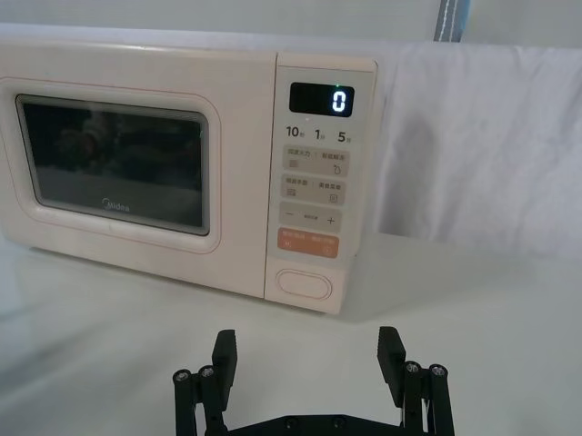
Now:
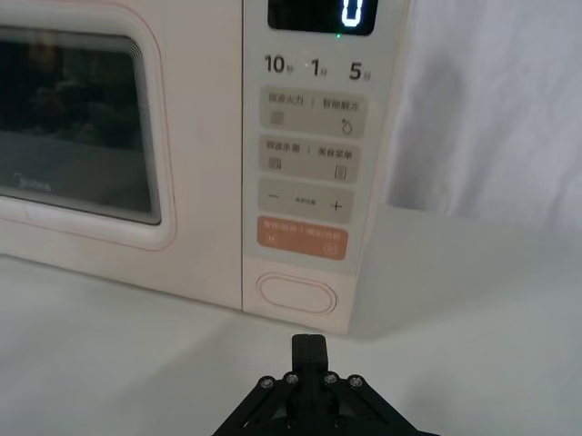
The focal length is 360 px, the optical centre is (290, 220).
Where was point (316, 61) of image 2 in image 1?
[317, 130]
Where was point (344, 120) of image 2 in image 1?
[335, 165]
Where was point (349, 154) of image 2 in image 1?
[339, 187]
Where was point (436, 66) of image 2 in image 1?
[414, 122]
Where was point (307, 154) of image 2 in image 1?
[312, 187]
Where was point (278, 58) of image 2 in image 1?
[295, 128]
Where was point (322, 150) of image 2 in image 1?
[321, 184]
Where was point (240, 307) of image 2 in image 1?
[262, 296]
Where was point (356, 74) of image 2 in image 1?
[342, 138]
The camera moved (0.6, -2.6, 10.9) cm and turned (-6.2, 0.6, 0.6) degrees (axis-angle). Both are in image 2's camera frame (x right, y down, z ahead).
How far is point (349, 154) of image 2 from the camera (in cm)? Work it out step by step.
Match in image 1: (339, 187)
Lens distortion: small
Without the rotation = (339, 187) rotated by (6.2, -0.6, -0.6) degrees = (335, 147)
Disparity in x = 335 - 349 = -14 px
Pixels from centre = 335 - 290 = 45 px
Depth = (focal length · move right - pixels from centre · move ahead) / disparity = (360 · 0.6 - 45 · 10.9) / (-14) = (216 - 490.5) / (-14) = -274.5 / (-14) = 19.6 cm
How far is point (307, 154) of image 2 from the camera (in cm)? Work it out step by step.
Match in image 1: (312, 187)
Lens distortion: small
Without the rotation = (312, 187) rotated by (6.2, -0.6, -0.6) degrees = (308, 147)
Disparity in y = 147 - 154 = -7 px, too small to triangulate
Depth ≈ 20.3 cm
